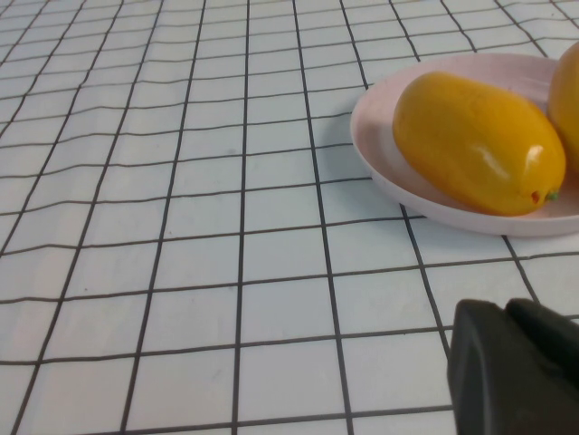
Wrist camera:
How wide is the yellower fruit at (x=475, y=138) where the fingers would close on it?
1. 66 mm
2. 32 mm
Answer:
1.
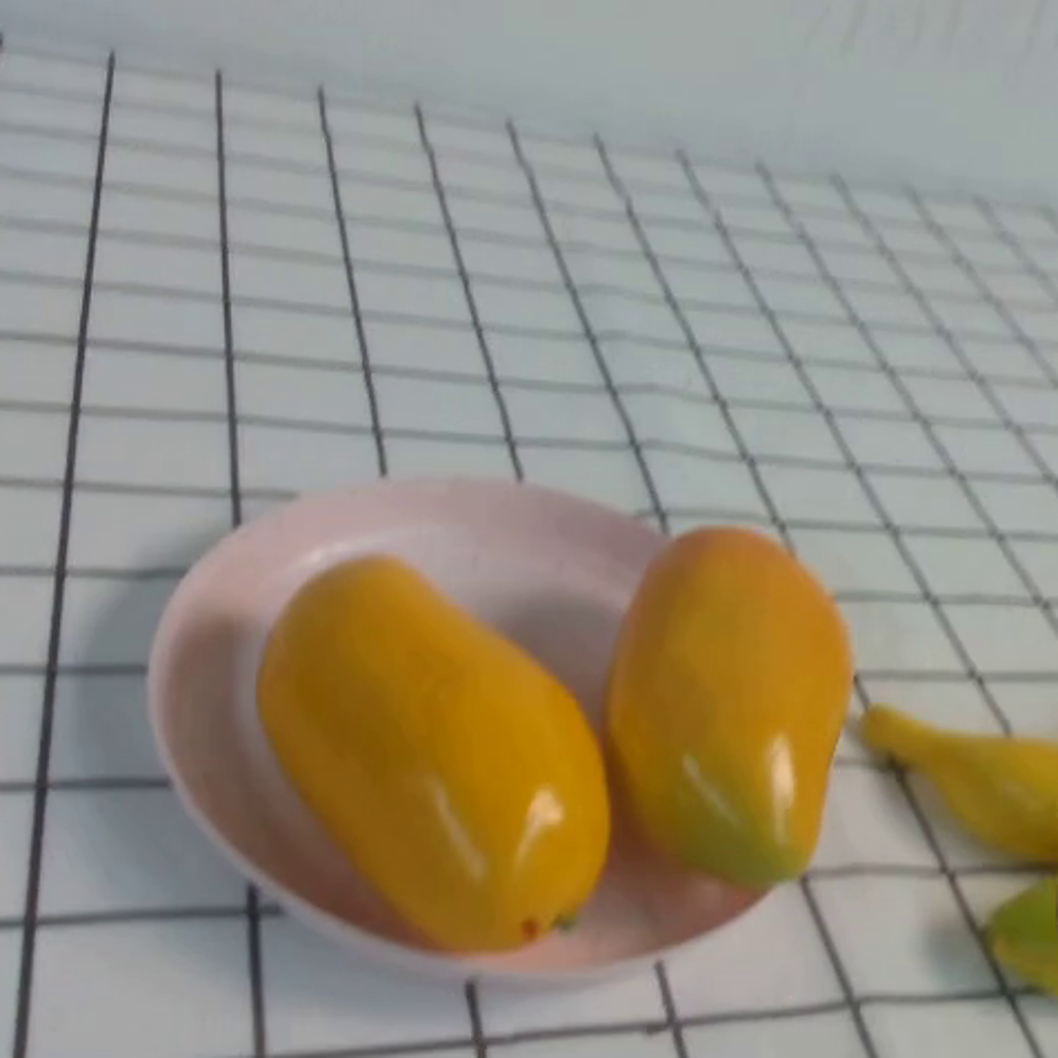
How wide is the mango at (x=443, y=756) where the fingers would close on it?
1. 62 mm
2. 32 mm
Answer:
1.
